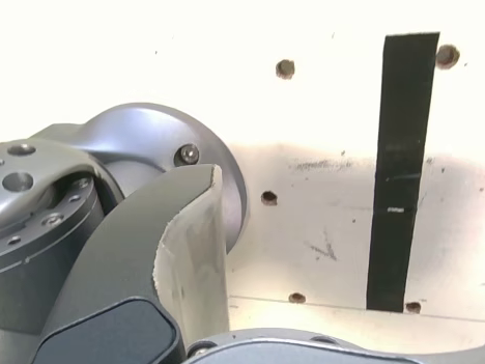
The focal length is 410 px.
Prompt: Would a 1 centimetre slot accommodate the strip widthwise? Yes or no?
Response: no

Prompt: Tell me how far into the scene the strip sits, measured from the camera. (Unit: cm)
Response: approx. 19.0 centimetres

